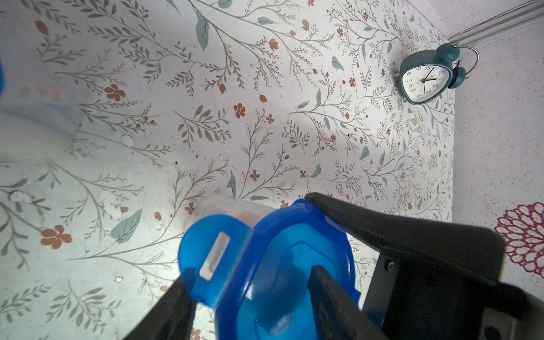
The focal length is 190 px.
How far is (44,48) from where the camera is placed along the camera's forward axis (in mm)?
155

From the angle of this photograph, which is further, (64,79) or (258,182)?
(258,182)

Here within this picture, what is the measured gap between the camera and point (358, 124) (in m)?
0.34

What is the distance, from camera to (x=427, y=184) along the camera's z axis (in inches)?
17.95

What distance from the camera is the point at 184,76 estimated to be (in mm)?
204

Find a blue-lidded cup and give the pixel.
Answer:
[294, 250]

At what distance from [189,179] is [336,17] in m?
0.33

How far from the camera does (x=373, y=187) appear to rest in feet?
1.17

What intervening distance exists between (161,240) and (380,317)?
0.618 ft

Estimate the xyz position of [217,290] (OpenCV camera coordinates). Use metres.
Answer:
(-0.019, 0.053, 0.089)

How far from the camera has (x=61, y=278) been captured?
0.526ft

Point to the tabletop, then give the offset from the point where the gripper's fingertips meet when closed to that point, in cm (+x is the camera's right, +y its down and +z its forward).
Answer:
(264,153), offset (0.7, -6.9, 15.3)

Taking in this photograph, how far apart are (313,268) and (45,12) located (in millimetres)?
269

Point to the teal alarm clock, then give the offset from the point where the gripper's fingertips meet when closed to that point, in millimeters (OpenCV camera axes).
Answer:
(424, 78), offset (337, -223, 291)

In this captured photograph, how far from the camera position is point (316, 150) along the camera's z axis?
0.29 m

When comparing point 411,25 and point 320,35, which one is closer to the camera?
point 320,35

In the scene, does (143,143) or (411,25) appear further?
(411,25)

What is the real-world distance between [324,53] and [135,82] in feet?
0.87

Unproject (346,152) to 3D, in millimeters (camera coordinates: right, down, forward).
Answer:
(147, -25, 321)

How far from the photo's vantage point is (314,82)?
0.944 ft
